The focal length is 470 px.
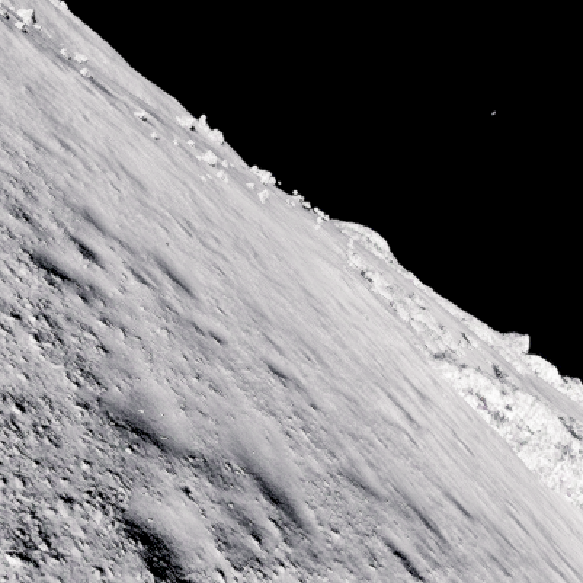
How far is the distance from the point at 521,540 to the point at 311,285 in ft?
29.4

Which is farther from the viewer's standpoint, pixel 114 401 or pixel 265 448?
pixel 265 448

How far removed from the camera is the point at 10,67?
1051 centimetres

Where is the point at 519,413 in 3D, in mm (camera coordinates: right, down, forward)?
(9534, 5037, 19847)

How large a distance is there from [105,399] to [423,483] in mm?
7355

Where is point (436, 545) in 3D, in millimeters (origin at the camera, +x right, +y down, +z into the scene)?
(2267, 3949, 7531)

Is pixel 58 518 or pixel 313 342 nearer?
pixel 58 518

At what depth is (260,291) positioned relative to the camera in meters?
11.4

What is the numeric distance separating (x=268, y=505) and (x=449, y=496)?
22.1ft

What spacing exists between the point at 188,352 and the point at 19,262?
7.47 feet

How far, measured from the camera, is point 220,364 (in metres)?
6.65

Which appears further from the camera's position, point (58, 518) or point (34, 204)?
point (34, 204)

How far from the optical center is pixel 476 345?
91.4 ft

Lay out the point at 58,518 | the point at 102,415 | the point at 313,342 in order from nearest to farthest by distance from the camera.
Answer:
the point at 58,518
the point at 102,415
the point at 313,342

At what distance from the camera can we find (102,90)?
16730mm

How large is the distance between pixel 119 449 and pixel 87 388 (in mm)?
650

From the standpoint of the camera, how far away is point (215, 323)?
7.72 m

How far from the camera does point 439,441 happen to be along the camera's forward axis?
42.9 feet

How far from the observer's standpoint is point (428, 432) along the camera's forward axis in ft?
42.2

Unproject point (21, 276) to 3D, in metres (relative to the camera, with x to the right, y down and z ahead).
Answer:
(-2.71, -0.16, 4.65)

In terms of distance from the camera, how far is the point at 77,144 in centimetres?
970

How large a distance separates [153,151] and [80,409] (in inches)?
478

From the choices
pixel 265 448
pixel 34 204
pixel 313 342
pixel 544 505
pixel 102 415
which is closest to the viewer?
pixel 102 415
